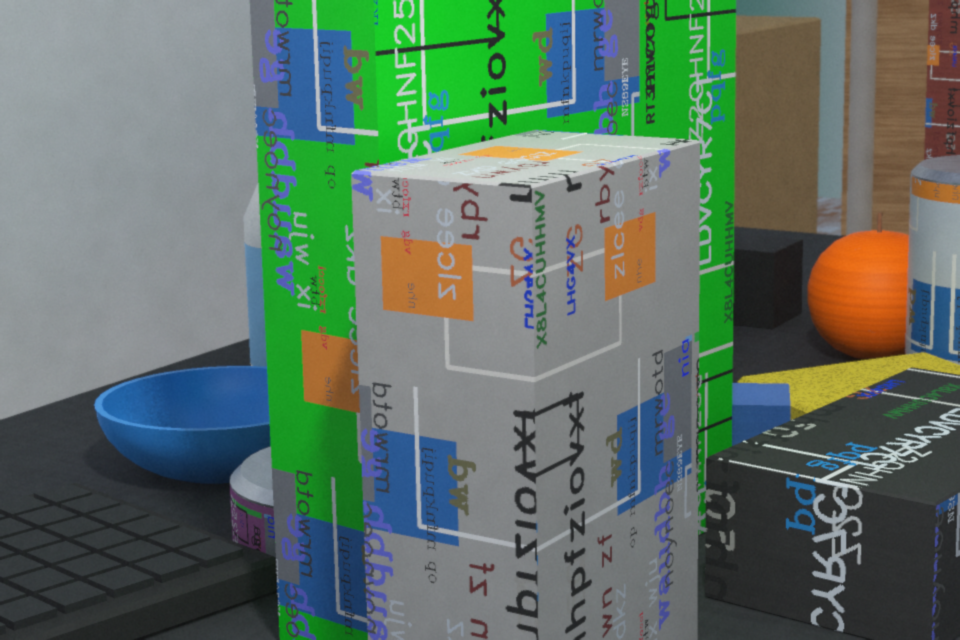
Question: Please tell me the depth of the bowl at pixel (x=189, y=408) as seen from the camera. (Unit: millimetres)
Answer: 853 millimeters

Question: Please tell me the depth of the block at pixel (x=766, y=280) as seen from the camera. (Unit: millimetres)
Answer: 1042 millimeters

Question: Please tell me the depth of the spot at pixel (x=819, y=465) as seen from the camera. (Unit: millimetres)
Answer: 635 millimeters

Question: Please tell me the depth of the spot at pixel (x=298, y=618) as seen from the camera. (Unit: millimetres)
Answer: 617 millimeters

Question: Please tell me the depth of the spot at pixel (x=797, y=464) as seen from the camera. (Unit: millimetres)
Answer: 636 millimeters

